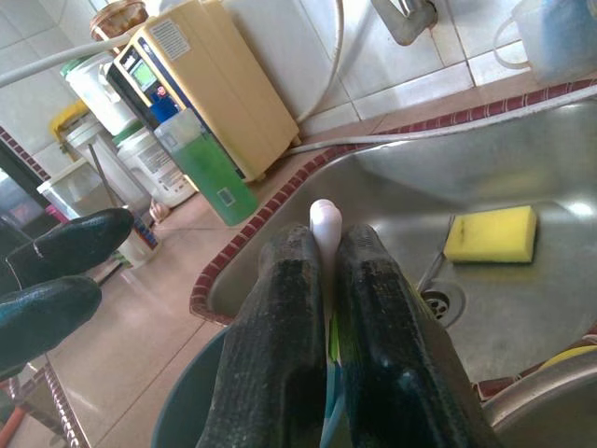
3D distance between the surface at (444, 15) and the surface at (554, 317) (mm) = 352
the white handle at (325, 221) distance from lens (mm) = 88
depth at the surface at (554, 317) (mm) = 350
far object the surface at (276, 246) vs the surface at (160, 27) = surface at (160, 27)
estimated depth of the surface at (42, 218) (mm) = 986
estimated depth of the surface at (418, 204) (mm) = 540
